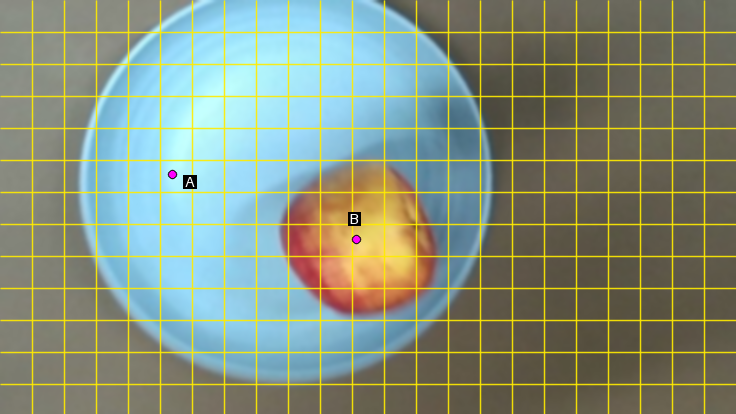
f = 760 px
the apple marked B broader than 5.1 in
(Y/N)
N
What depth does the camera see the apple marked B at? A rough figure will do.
13 in
